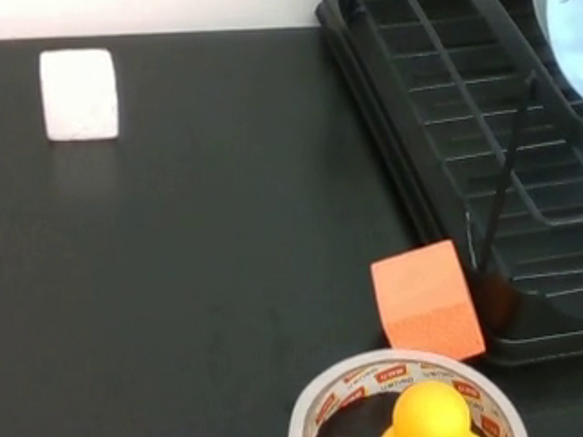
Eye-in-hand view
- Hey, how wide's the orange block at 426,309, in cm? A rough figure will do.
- It's about 4 cm across.
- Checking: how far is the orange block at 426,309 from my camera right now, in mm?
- That's 465 mm.
